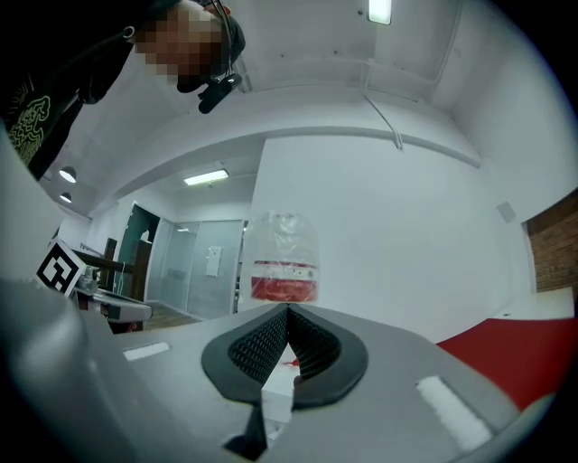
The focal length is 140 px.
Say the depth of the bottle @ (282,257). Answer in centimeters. Approximately 33.7cm.
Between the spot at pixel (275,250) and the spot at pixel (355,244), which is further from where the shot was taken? The spot at pixel (355,244).
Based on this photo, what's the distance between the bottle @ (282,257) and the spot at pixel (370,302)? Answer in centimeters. Approximately 44.6cm.
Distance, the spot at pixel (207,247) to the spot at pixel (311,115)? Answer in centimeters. Approximately 290.7cm.
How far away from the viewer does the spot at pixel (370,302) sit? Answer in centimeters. Approximately 48.3cm.
